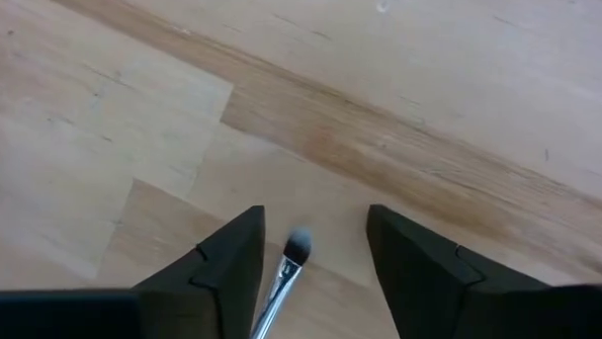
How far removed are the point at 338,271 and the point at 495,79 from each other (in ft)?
0.249

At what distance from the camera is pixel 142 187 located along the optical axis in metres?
0.110

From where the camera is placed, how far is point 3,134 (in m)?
0.111

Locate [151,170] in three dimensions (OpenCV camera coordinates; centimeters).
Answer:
(-5.0, 0.0, 10.9)

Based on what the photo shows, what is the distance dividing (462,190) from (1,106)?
15.6 cm

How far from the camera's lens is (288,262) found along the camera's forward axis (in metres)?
0.109

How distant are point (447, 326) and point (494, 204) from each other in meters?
0.051

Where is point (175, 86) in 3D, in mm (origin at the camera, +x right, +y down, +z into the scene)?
(-40, -27, 104)

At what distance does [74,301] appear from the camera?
0.033 metres

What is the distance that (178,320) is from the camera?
4.1cm

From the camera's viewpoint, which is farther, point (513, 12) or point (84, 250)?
point (84, 250)

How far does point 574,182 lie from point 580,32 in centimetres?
4.3

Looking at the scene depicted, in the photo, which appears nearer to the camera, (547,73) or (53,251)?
(547,73)

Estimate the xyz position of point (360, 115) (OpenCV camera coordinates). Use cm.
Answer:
(1.8, -1.7, 10.1)

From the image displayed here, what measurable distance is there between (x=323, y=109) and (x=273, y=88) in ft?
0.055

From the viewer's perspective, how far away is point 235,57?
4.00 inches

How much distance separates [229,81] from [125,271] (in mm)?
76

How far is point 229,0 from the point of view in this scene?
0.099 metres

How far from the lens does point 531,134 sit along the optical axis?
0.322 ft

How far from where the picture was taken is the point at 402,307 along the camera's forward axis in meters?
0.086
